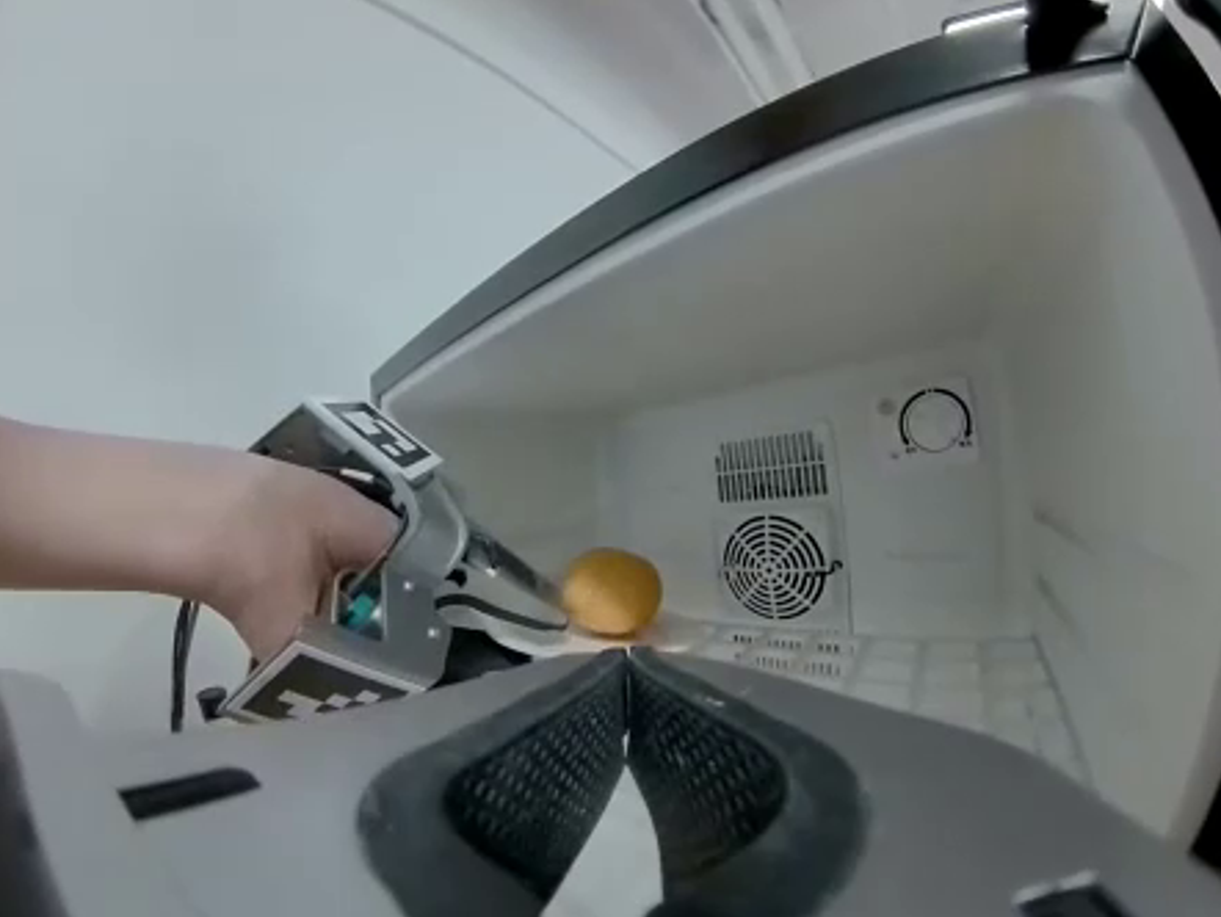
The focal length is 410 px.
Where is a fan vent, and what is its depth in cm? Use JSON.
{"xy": [774, 562], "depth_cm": 28.4}
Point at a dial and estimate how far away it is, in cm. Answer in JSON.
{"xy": [937, 423], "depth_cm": 22.4}
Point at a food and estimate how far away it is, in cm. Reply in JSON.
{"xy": [611, 595], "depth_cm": 24.8}
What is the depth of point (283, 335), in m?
0.423
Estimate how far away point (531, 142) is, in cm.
82.4
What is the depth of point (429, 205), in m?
0.611
